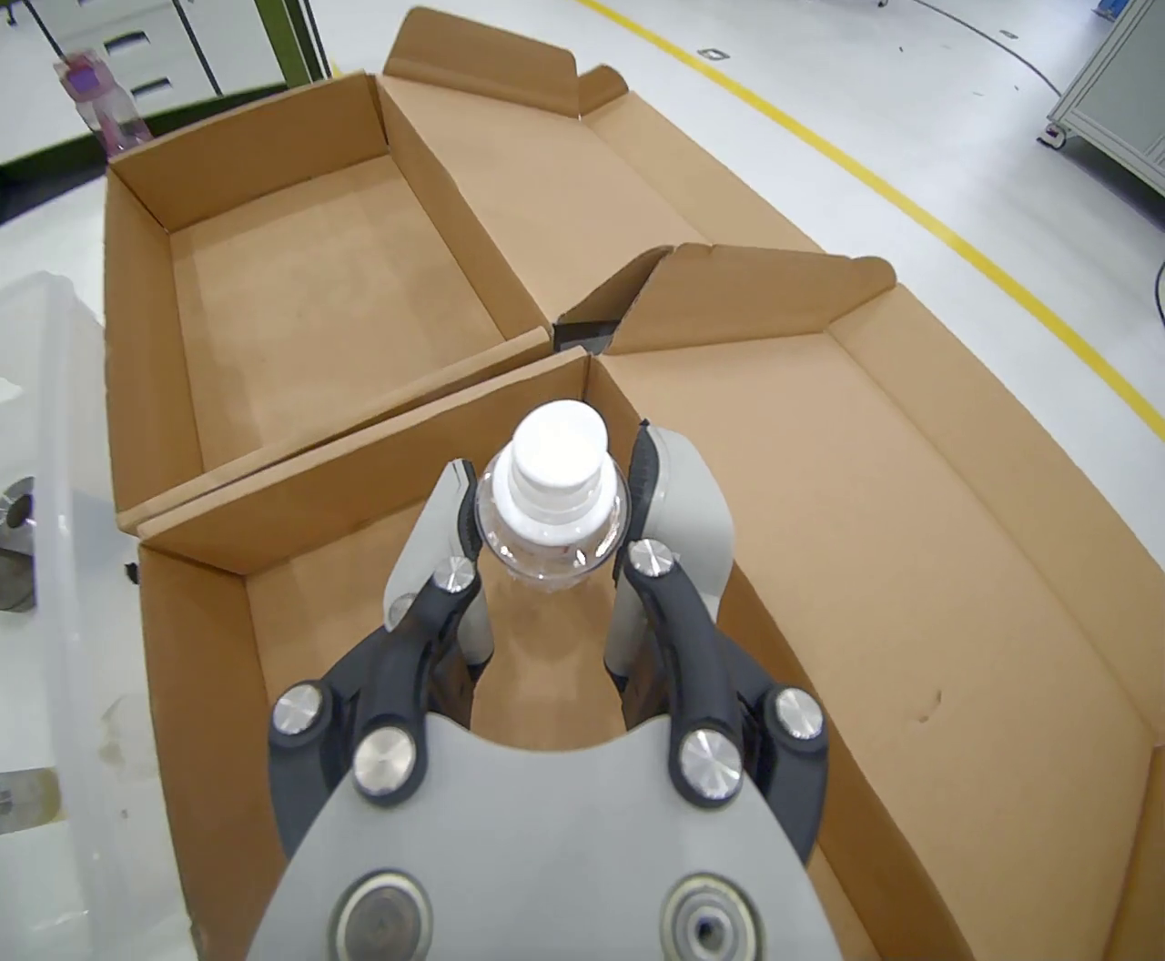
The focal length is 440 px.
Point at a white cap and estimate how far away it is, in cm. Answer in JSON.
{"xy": [556, 485], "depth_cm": 8.6}
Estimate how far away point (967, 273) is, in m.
1.23
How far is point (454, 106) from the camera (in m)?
0.34
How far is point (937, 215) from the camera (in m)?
1.35
